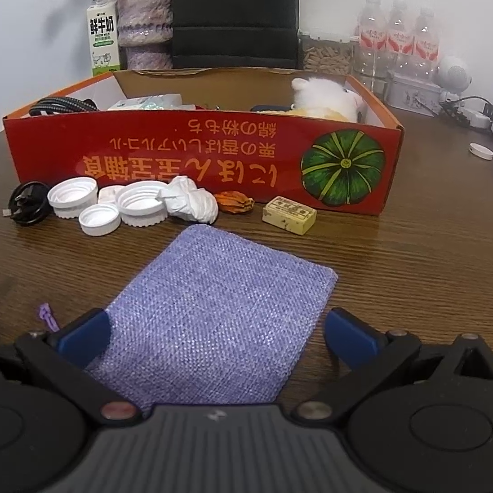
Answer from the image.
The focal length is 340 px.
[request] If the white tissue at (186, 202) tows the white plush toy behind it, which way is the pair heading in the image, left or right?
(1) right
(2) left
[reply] 2
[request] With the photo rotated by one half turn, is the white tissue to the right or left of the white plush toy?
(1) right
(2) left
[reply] 1
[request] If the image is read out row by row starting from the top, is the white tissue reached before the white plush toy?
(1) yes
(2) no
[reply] 2
